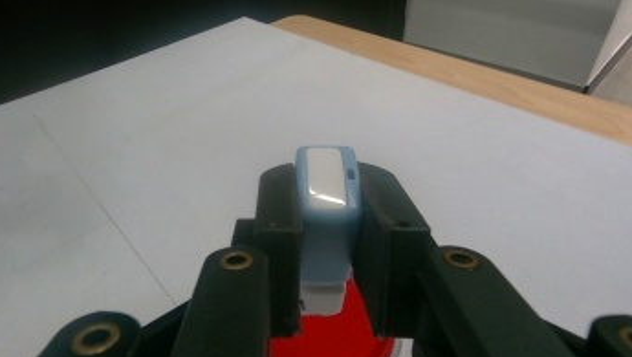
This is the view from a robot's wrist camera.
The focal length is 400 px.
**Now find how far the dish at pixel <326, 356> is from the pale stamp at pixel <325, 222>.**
roughly 106 mm

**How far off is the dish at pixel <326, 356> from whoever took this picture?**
roughly 171 mm

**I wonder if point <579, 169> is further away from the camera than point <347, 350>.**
yes

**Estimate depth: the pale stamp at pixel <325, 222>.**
roughly 88 mm

